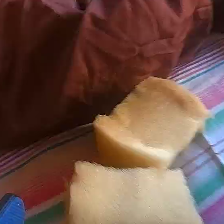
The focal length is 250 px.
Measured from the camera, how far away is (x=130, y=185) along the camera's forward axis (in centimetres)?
12.9

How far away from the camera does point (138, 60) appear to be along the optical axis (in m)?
0.171

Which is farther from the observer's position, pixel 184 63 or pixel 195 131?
pixel 184 63

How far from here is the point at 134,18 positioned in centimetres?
15.4

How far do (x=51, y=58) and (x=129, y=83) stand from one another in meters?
0.058

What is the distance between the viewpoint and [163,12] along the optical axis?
165 mm

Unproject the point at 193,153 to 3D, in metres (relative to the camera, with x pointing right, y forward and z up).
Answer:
(0.066, 0.192, -0.034)

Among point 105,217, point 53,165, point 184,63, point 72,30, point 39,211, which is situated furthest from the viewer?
point 184,63

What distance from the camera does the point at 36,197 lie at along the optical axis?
185 millimetres

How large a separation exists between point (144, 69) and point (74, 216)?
0.115 meters

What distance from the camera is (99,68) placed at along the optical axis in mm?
158

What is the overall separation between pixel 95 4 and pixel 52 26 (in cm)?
3.2

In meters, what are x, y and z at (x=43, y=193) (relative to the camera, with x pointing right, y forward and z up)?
(-0.056, 0.186, -0.065)

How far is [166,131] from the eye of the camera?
15.9 cm

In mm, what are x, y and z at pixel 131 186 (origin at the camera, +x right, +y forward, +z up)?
(10, 129, -40)

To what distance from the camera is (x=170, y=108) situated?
171 millimetres

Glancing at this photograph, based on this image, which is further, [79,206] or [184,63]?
[184,63]

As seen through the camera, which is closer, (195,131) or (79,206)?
(79,206)

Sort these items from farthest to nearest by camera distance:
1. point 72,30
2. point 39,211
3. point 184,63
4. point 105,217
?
1. point 184,63
2. point 39,211
3. point 72,30
4. point 105,217

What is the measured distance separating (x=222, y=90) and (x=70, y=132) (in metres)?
0.153

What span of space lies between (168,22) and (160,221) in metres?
0.134

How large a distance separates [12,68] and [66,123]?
0.187ft

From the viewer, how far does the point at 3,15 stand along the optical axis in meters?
0.177
